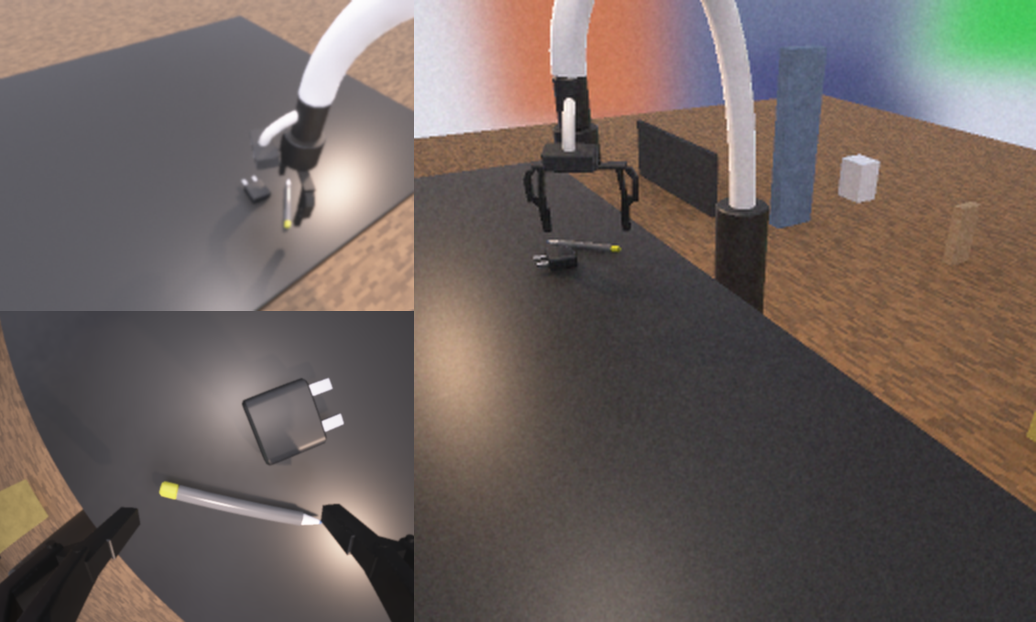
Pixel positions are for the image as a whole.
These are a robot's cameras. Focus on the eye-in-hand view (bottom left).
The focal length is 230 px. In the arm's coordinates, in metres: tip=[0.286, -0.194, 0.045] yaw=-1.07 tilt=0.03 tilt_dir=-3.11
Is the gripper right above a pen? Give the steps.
Pen: pixel (235, 505)
Where the gripper would land: (230, 498)
Gap right in the picture ≈ 0.004 m
Gap up in the picture ≈ -0.003 m
Picture right, in the arm's axes = (cos(yaw), sin(yaw)) = (cos(-1.07), sin(-1.07)) = (0.480, -0.877)
Picture up, in the arm's axes = (-sin(yaw), cos(yaw)) = (0.877, 0.480)
Move = gap right * picture right + gap up * picture up = 0.004 * (0.480, -0.877) + (-0.003) * (0.877, 0.480) = (-0.001, -0.005) m
Goal = tip + move = (0.286, -0.194) + (-0.001, -0.005) = (0.285, -0.199) m
Distance to move = sqrt((-0.001)^2 + (-0.005)^2) = 0.005 m
Lined up (within 0.02 m)? 0.005 < 0.02, so yes
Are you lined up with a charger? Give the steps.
Charger: pixel (288, 419)
Where the gripper would land: (230, 498)
Gap right in the picture ≈ 0.032 m
Gap up in the picture ≈ 0.050 m
Picture right, in the arm's axes = (cos(yaw), sin(yaw)) = (cos(-1.07), sin(-1.07)) = (0.480, -0.877)
Picture up, in the arm's axes = (-sin(yaw), cos(yaw)) = (0.877, 0.480)
Move = gap right * picture right + gap up * picture up = 0.032 * (0.480, -0.877) + 0.050 * (0.877, 0.480) = (0.059, -0.004) m
Goal = tip + move = (0.286, -0.194) + (0.059, -0.004) = (0.345, -0.198) m
Distance to move = sqrt(0.059^2 + (-0.004)^2) = 0.059 m
Lined up (within 0.02 m)? 0.059 >= 0.02, so no
